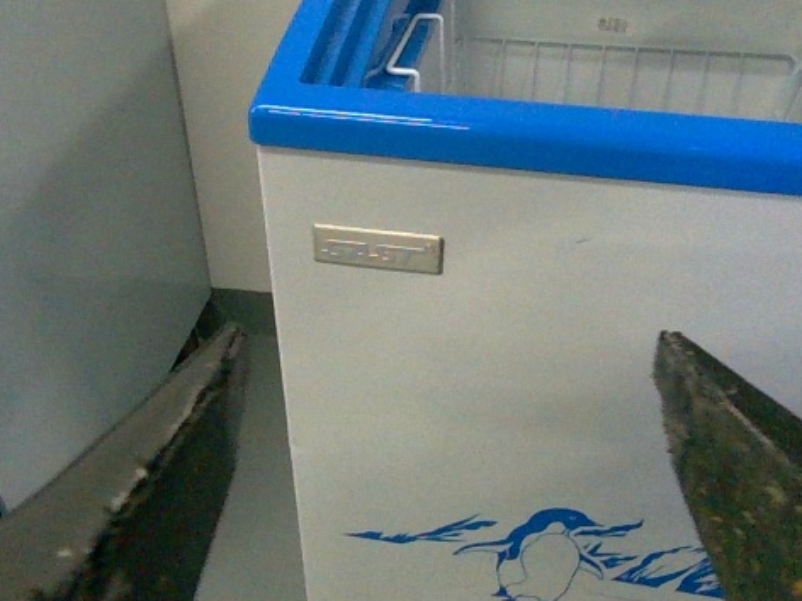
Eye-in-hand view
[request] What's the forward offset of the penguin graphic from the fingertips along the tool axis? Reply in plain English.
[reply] The remaining forward travel before the fingers are even with the penguin graphic is 8.3 inches.
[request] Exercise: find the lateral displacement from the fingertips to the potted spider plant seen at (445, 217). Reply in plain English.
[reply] I can't tell, because I don't see any potted spider plant.
